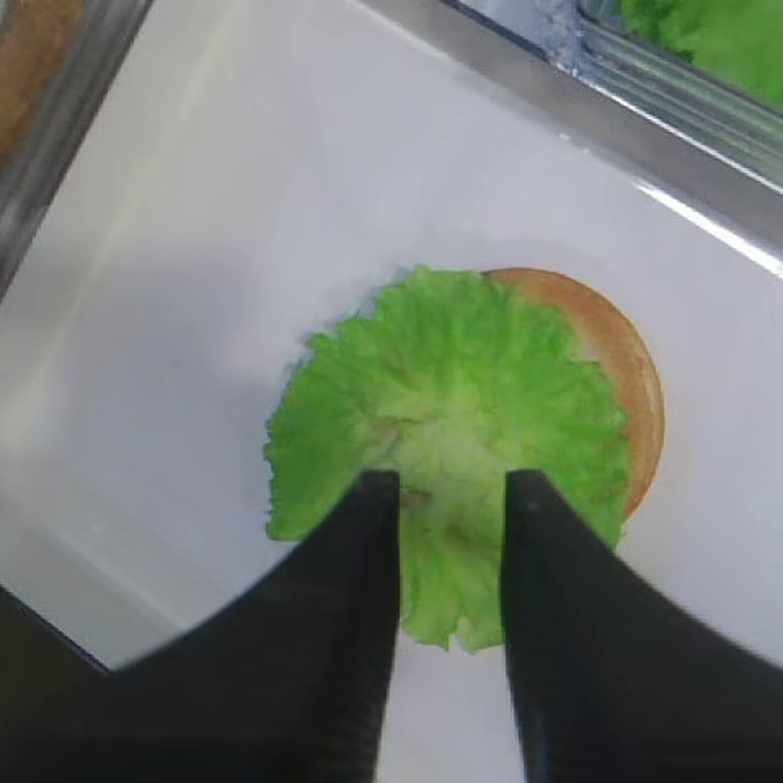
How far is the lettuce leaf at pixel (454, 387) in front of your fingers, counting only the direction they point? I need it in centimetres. Roughly 13.1 centimetres ahead of the tips.
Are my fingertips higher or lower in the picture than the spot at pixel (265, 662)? In the picture, the fingertips appear higher than the spot at pixel (265, 662).
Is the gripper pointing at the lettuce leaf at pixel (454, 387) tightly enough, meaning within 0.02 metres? no
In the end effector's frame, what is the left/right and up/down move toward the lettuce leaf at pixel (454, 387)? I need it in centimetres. Move 0.2 centimetres right and 3.2 centimetres down.
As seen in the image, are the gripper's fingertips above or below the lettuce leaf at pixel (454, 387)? The gripper's fingertips appear below the lettuce leaf at pixel (454, 387) in the image.
